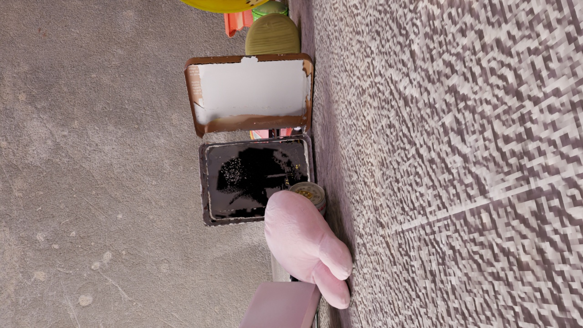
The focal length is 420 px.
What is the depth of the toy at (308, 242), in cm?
50.2
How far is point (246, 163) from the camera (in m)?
0.574
